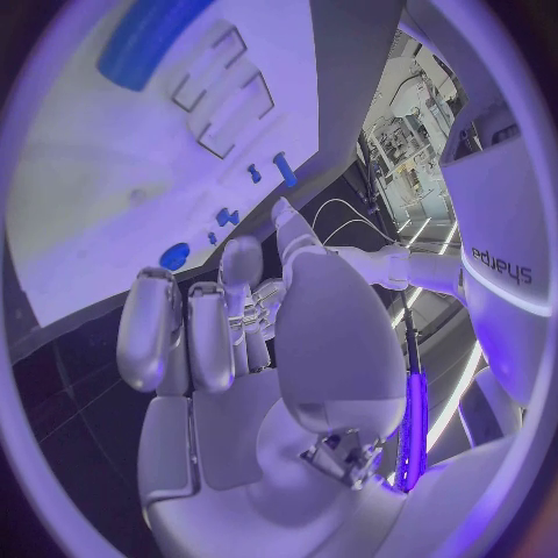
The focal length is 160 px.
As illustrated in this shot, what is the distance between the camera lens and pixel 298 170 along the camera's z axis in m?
0.319

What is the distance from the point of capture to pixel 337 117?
21.3cm

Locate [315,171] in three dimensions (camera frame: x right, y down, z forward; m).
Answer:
(0.119, -0.240, 0.394)

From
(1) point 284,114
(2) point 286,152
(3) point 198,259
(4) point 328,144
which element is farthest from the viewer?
(3) point 198,259

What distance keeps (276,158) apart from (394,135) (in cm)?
425.6

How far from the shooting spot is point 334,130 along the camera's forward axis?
0.818 feet

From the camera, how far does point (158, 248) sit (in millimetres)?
210

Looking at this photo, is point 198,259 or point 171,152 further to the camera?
point 198,259

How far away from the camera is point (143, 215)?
0.137 meters

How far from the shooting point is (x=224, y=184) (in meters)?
0.200

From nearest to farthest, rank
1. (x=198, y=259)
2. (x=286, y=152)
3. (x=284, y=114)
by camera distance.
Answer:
(x=284, y=114)
(x=286, y=152)
(x=198, y=259)

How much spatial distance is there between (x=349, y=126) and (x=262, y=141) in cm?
24.1

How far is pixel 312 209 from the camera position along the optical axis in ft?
2.276

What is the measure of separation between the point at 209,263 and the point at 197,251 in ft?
0.538

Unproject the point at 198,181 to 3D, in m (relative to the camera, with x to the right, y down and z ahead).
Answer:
(-0.089, -0.092, 0.163)

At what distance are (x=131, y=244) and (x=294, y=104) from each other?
247 millimetres

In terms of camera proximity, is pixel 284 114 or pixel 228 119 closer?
pixel 228 119

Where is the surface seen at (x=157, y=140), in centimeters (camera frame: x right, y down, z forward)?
(-9.2, -8.8, 8.7)

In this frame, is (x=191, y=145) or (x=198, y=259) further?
(x=198, y=259)

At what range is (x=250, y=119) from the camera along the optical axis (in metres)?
0.113

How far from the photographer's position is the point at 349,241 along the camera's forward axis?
686 millimetres

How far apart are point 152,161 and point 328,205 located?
0.713m

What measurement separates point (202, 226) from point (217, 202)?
0.053 metres
